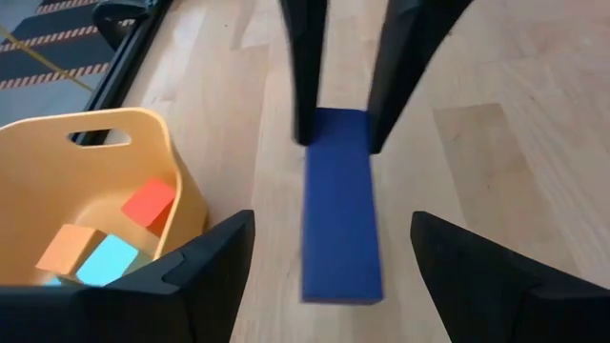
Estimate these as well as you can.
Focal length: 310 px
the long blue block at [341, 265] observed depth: 9 centimeters
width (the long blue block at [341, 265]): 2 centimeters
